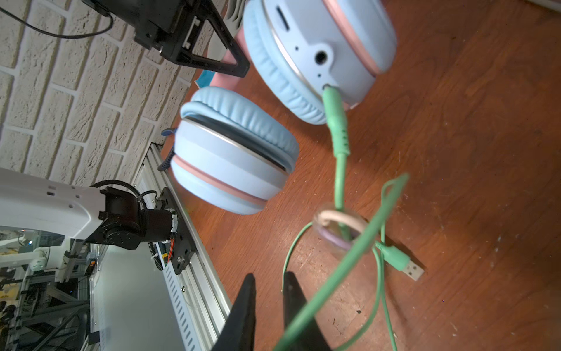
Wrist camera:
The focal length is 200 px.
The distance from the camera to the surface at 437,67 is 194 mm.
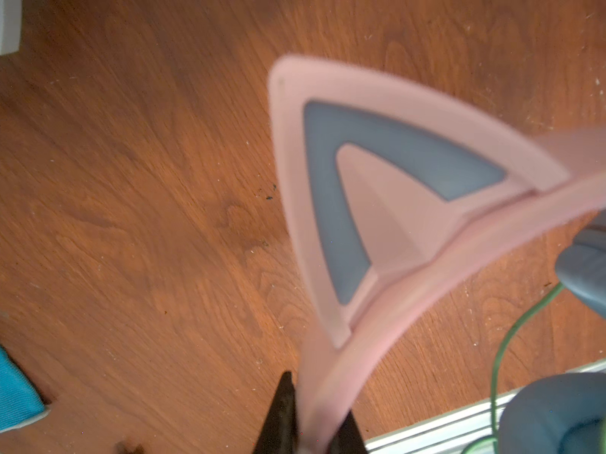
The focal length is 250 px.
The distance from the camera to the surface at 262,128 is 166 mm.
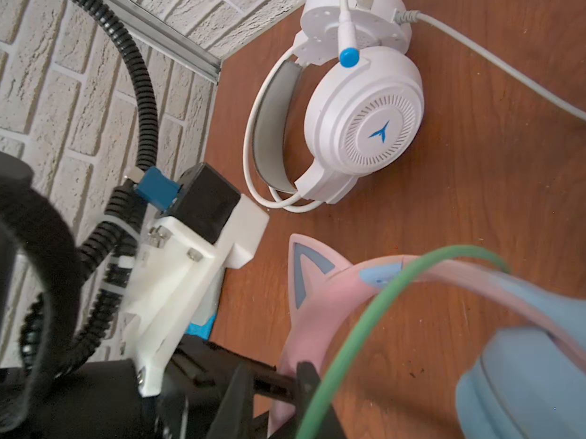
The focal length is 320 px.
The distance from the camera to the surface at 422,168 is 272 mm.
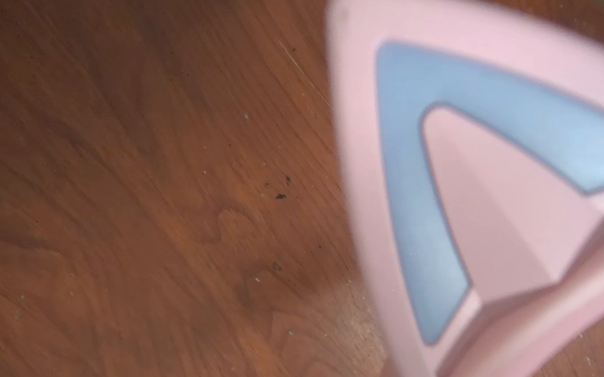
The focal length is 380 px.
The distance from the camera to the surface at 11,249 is 208 mm.
